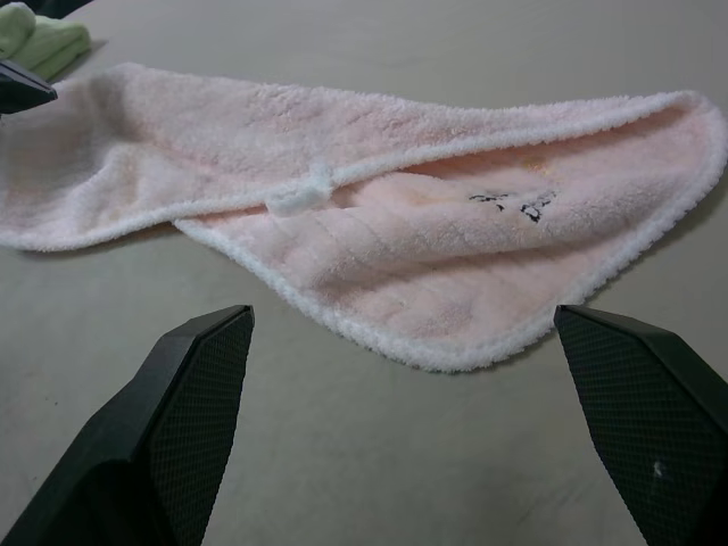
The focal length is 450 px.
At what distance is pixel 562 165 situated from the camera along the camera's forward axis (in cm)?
21.4

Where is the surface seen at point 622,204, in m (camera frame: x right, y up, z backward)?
(0.106, 0.028, -0.178)

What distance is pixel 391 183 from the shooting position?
22.2 centimetres

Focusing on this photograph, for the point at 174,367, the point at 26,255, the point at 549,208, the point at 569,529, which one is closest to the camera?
the point at 174,367

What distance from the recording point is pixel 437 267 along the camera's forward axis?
189 millimetres

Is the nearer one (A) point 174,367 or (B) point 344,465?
(A) point 174,367

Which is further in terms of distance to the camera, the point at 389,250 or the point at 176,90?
the point at 176,90

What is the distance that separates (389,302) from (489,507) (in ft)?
0.27

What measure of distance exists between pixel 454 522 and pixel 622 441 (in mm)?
74

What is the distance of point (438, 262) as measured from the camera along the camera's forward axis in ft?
0.63

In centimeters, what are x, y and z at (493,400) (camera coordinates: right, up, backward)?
(4.6, -4.4, -15.4)

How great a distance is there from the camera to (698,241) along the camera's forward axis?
177 mm

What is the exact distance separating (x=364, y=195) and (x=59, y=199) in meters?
0.22

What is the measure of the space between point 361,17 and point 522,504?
378mm

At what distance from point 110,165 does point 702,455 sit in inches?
12.77

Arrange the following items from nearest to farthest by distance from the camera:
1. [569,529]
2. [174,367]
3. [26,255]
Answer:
[174,367] → [569,529] → [26,255]

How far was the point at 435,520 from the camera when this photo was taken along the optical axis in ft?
0.44

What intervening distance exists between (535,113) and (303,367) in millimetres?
170

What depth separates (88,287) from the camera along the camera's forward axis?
0.24 m

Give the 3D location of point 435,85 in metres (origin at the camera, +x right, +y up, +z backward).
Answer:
(0.049, 0.119, -0.285)

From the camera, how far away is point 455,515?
13.5 centimetres

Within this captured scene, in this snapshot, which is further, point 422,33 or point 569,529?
point 422,33

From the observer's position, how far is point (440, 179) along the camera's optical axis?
225 millimetres
